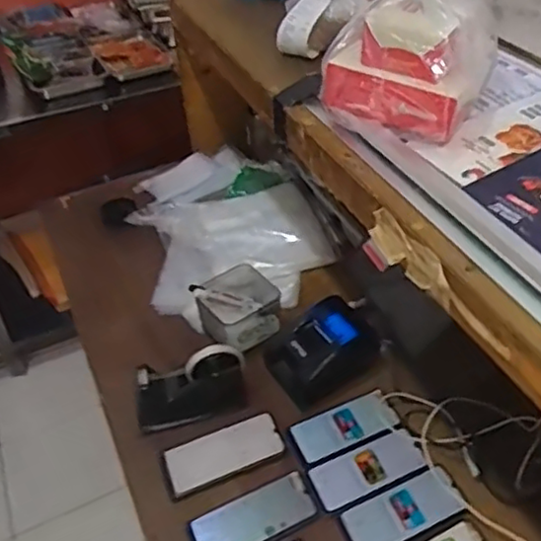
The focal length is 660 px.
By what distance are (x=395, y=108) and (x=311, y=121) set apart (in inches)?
4.91

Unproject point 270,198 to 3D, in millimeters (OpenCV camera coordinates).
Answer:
(2, -151, 1371)

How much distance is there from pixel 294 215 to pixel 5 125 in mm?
739

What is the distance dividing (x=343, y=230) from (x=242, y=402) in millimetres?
437

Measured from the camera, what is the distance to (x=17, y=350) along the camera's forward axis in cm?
202.9

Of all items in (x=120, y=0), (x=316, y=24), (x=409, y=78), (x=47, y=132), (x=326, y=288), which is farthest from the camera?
(x=120, y=0)

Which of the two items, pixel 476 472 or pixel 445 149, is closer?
pixel 445 149

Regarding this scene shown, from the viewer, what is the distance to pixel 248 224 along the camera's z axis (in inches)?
51.25

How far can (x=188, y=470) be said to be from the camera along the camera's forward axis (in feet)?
3.11

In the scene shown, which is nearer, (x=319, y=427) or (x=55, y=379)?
(x=319, y=427)

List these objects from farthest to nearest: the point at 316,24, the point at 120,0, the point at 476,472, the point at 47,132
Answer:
1. the point at 120,0
2. the point at 47,132
3. the point at 316,24
4. the point at 476,472

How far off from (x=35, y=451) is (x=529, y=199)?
1.59 metres

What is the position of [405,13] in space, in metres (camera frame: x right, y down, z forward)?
(0.166, -0.317, 0.777)

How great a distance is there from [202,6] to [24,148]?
0.72 metres

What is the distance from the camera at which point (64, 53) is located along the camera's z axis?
184.2 centimetres

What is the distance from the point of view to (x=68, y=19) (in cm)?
190.0

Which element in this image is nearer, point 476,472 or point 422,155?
point 422,155

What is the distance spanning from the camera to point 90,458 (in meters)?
1.89

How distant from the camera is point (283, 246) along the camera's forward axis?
4.136 feet

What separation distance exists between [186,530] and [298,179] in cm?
72.2

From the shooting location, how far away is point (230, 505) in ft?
2.97

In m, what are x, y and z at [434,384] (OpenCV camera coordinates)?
(0.250, 0.171, 0.991)

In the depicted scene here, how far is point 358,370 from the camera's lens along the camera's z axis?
1049mm
